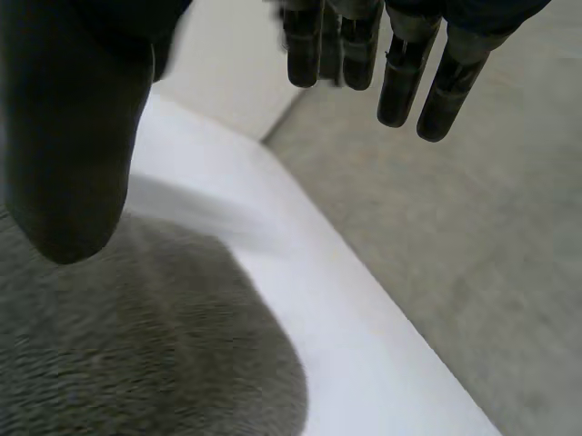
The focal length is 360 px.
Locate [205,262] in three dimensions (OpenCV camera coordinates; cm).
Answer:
(-8.1, 4.8, 35.6)

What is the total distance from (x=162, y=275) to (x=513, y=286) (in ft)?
1.810

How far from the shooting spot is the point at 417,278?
67.5 cm

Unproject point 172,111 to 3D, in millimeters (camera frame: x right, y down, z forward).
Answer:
(-218, -196, 676)

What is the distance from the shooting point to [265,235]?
523mm

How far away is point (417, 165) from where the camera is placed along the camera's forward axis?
2.345 ft

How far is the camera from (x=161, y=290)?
0.285 metres

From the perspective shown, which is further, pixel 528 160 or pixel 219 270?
pixel 528 160

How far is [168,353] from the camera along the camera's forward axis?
9.70 inches

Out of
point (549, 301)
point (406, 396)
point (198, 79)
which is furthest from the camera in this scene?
point (198, 79)

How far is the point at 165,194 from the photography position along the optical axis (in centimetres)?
43.1

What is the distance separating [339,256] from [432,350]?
0.759 feet

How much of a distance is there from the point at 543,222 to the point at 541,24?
348 mm

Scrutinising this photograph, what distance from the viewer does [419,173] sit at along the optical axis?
2.326 feet

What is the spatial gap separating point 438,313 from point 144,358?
0.554 metres

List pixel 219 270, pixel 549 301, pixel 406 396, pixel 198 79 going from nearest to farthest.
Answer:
pixel 219 270 → pixel 406 396 → pixel 549 301 → pixel 198 79

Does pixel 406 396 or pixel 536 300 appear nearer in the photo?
pixel 406 396

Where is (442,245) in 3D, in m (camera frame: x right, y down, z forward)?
(0.285, 0.057, 0.658)

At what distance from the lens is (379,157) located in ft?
2.532

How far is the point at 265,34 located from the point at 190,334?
2.204ft

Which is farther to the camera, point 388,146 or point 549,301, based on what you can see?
point 388,146

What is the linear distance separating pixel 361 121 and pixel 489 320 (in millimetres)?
480

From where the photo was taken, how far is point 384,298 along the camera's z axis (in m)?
0.667
